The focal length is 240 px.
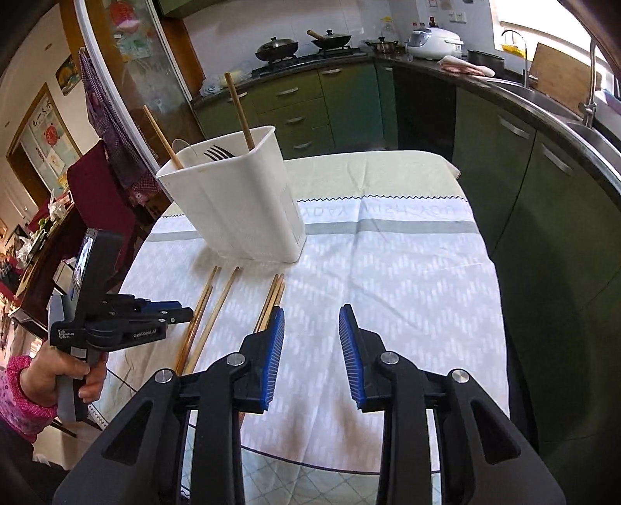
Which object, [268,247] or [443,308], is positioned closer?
[443,308]

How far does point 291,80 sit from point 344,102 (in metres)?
0.41

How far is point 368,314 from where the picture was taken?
9.30 inches

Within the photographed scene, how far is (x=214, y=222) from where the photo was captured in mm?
267

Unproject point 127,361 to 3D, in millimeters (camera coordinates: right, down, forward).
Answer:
(-278, 162, 262)

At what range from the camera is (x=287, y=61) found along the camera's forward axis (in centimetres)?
130.5

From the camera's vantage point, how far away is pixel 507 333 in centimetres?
68.0

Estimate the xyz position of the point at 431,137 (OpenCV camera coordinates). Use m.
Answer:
(0.608, -0.589, 0.969)

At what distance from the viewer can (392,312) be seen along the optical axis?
0.757ft

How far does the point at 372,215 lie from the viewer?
1.045ft

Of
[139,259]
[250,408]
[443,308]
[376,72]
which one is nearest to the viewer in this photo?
[250,408]

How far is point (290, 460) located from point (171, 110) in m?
1.62

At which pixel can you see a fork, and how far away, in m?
(217, 153), 0.245 m

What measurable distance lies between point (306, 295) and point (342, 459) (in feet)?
0.59

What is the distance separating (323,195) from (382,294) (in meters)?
0.20

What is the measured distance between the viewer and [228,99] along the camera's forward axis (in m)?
1.29

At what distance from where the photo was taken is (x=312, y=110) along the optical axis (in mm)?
1448

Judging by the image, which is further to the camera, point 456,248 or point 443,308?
point 456,248
